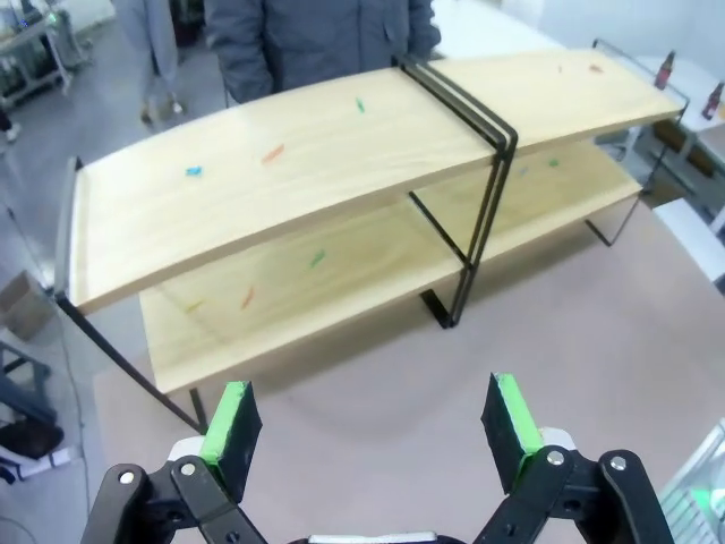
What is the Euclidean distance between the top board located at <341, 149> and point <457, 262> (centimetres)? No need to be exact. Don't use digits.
Twenty-three centimetres.
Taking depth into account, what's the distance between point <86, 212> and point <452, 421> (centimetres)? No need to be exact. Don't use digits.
Fifty-three centimetres.
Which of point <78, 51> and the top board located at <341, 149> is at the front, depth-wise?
The top board located at <341, 149>.
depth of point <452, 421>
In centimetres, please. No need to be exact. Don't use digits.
Fifty-six centimetres.
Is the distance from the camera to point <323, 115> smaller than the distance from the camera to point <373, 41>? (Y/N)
Y.
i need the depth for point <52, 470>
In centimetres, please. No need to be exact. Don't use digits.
One hundred nineteen centimetres.
